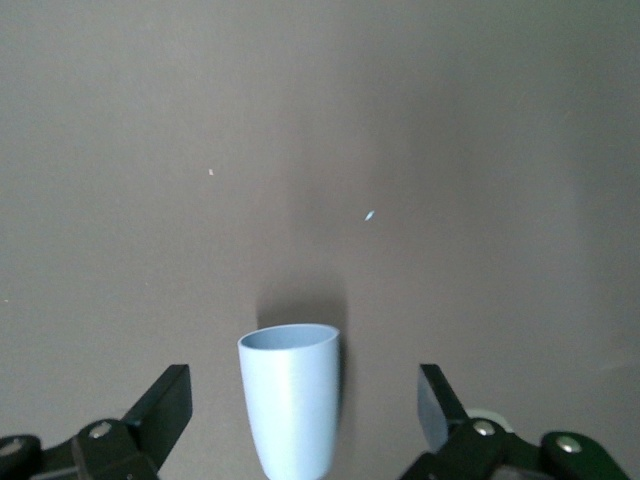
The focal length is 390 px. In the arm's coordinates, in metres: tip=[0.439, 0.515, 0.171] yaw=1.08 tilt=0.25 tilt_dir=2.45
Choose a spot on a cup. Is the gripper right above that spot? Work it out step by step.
Cup: at (290, 362)
Where the gripper would land: (299, 336)
Gap right in the image ~ -0.006 m
Gap up in the image ~ -0.014 m
Image right, in the arm's axes = (cos(yaw), sin(yaw)) = (cos(1.08), sin(1.08)) = (0.471, 0.882)
Image up, in the arm's axes = (-sin(yaw), cos(yaw)) = (-0.882, 0.471)
Move = gap right * image right + gap up * image up = -0.006 * (0.471, 0.882) + (-0.014) * (-0.882, 0.471) = (0.010, -0.012) m
Goal = tip + move = (0.439, 0.515) + (0.010, -0.012) = (0.449, 0.503) m
Distance to move = sqrt(0.010**2 + (-0.012)**2) = 0.016 m
Lined up (within 0.02 m)? 0.016 < 0.02, so yes
